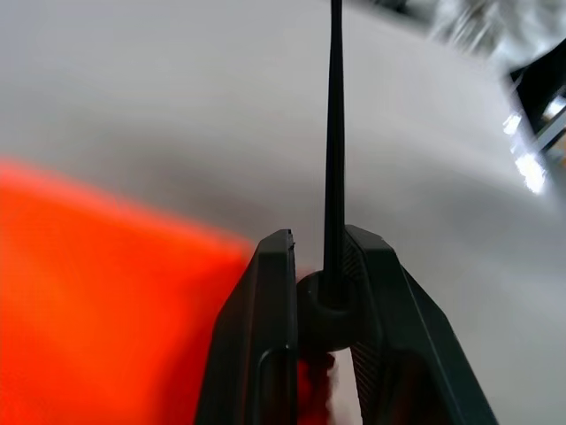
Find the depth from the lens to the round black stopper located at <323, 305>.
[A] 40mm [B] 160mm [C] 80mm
C
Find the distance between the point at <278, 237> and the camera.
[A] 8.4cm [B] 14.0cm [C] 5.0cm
A
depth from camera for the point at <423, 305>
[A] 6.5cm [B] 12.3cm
A
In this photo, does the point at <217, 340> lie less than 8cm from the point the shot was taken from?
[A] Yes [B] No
A
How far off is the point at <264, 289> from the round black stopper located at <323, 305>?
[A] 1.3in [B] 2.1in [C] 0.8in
C
